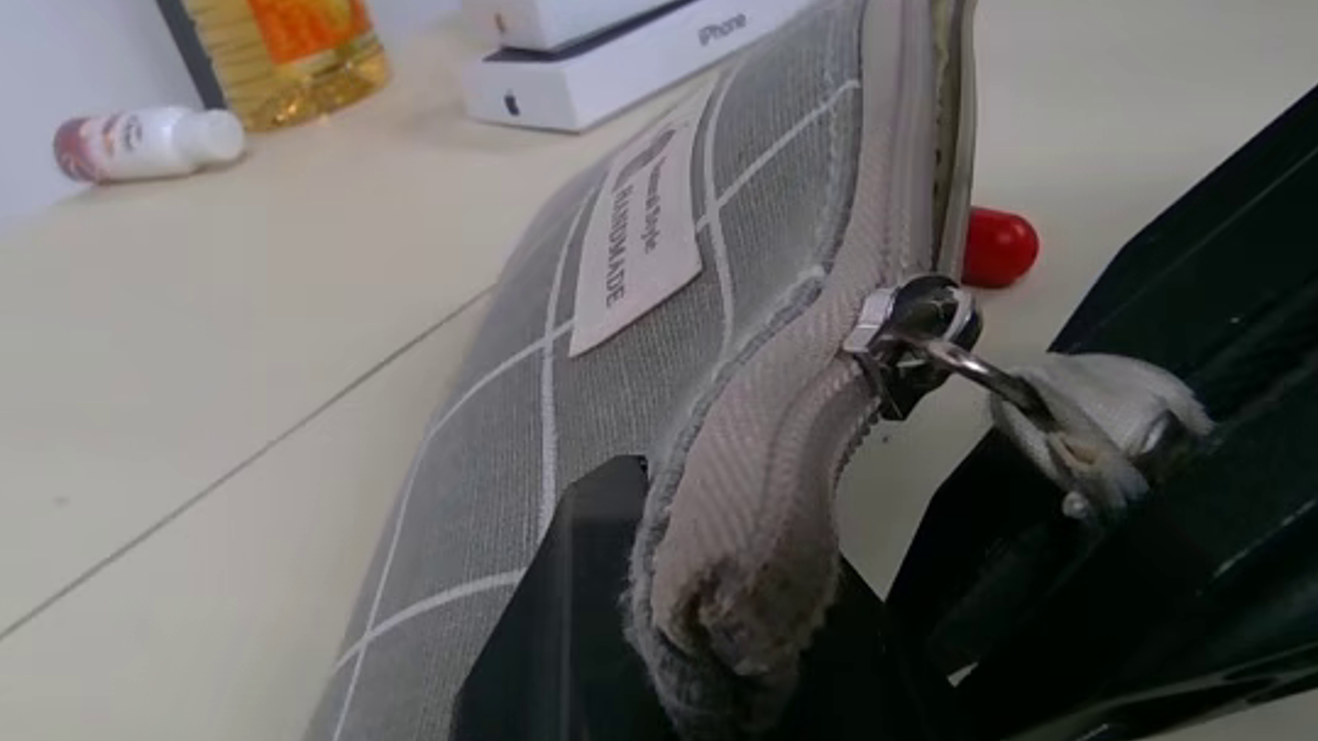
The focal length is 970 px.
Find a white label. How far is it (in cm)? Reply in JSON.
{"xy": [641, 248], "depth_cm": 13.7}
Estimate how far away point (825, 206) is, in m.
0.099
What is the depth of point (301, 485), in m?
0.237
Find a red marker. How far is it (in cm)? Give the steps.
Pixel: (1001, 240)
Edge pixels: (997, 286), (1006, 214)
Size in the image = sqrt((1006 - 997)^2 + (286 - 214)^2) = 73 px
Actual size: about 1.7 cm
Depth = focal length * actual size / size in the image = 970 * 1.7 / 73 = 22.6 cm
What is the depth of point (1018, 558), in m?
0.081
